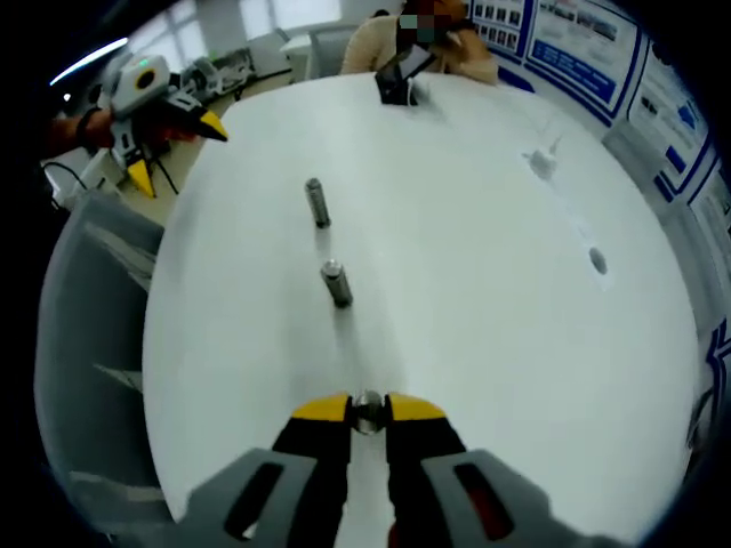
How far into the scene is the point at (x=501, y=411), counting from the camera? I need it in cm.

15.7 centimetres.

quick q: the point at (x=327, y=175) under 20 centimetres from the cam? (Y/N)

N.

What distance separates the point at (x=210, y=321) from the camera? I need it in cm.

19.6 centimetres.

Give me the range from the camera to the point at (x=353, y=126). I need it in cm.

33.2 centimetres.

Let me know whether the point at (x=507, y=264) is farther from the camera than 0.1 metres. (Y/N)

Y.

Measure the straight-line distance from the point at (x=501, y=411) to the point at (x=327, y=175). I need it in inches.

12.4 inches.

